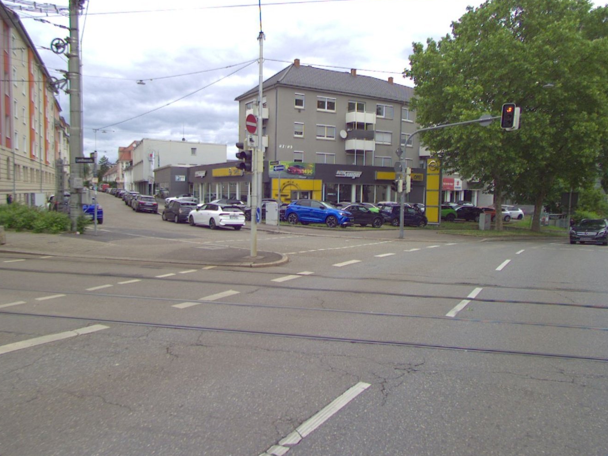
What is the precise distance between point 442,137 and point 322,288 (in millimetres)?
26783

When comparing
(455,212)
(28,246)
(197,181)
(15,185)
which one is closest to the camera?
(28,246)

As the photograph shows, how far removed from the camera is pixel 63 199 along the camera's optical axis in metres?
16.6

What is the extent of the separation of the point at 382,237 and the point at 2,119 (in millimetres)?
30348

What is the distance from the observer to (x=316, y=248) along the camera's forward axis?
1563 centimetres

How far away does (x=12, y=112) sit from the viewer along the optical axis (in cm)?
3724

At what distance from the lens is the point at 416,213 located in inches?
1416

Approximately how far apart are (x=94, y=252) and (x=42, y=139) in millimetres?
51440

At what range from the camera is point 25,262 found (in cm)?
1043

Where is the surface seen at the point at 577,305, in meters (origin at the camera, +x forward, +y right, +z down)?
(8.06, 4.44, 1.21)

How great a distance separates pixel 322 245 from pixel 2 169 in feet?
96.3

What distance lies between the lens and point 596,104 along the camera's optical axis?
30.8 m

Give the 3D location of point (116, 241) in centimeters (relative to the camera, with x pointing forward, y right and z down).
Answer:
(1445, -611, 42)

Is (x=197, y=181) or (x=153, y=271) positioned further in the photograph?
(x=197, y=181)

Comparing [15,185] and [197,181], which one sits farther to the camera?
[197,181]

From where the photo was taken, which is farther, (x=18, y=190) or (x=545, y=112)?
(x=18, y=190)

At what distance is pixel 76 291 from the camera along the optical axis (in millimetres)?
7663

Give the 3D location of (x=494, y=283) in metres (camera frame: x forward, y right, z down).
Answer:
(9.92, 3.89, 1.09)

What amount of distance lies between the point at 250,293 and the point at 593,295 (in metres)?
6.26

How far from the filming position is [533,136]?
29771mm

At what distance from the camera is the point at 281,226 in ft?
88.8

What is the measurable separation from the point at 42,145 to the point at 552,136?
5375 cm

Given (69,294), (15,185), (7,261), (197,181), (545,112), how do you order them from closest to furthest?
(69,294), (7,261), (545,112), (15,185), (197,181)
